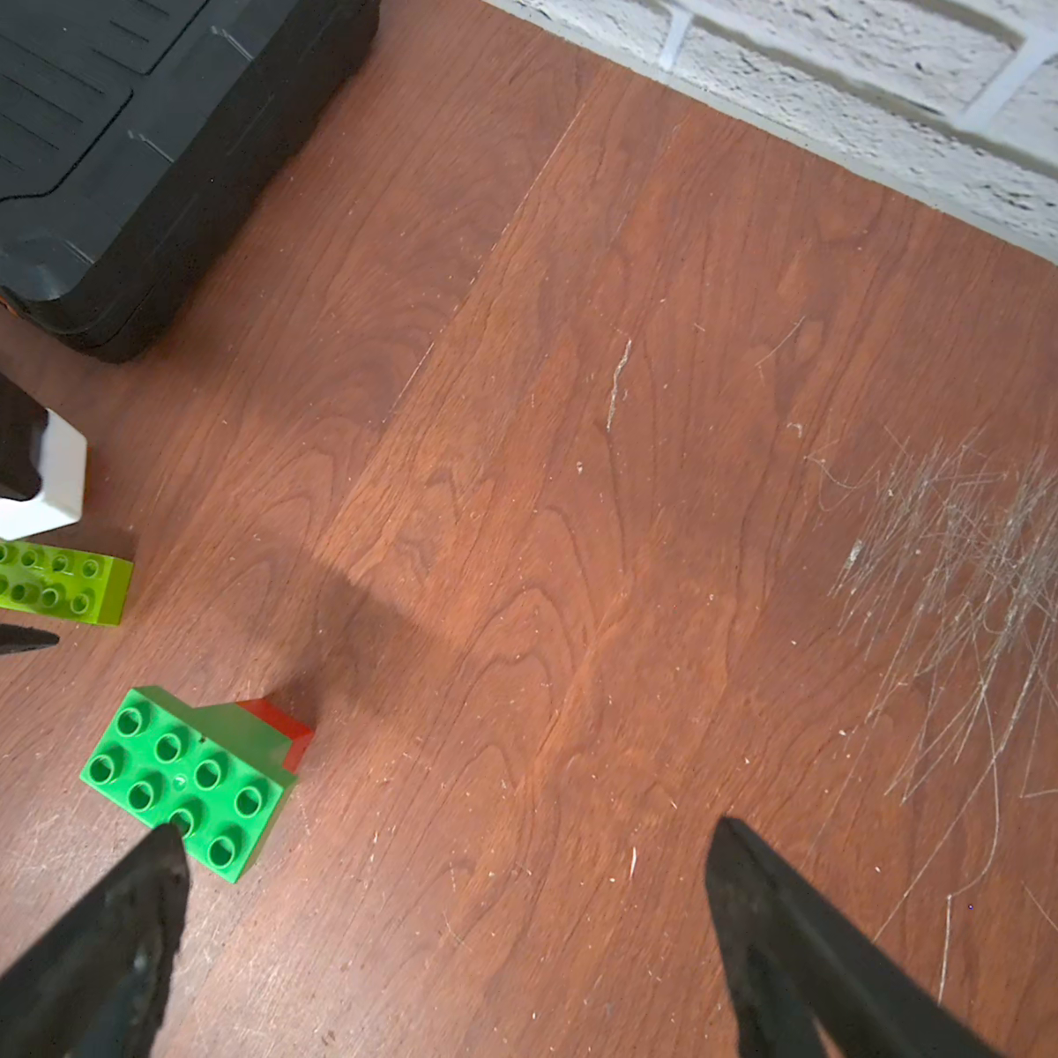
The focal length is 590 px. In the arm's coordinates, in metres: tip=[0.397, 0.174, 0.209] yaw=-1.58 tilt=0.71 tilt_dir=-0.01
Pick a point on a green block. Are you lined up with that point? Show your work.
Green block: pixel (53, 582)
Where the gripper would land if lowered straight down: (454, 739)
Offset right in the picture ≈ -0.195 m
Offset up in the picture ≈ 0.068 m
Picture right, in the arm's axes = (cos(yaw), sin(yaw)) = (cos(-1.58), sin(-1.58)) = (-0.009, -1.000)
Picture up, in the arm's axes = (-sin(yaw), cos(yaw)) = (1.000, -0.009)
Move = offset right × picture right + offset up × picture up = -0.195 × (-0.009, -1.000) + 0.068 × (1.000, -0.009) = (0.070, 0.194) m
New position = tip + move = (0.397, 0.174) + (0.070, 0.194) = (0.467, 0.368) m
Length of the move = √(0.070² + 0.194²) = 0.206 m
Lined up (within 0.02 m)? 0.206 ≥ 0.02, so no
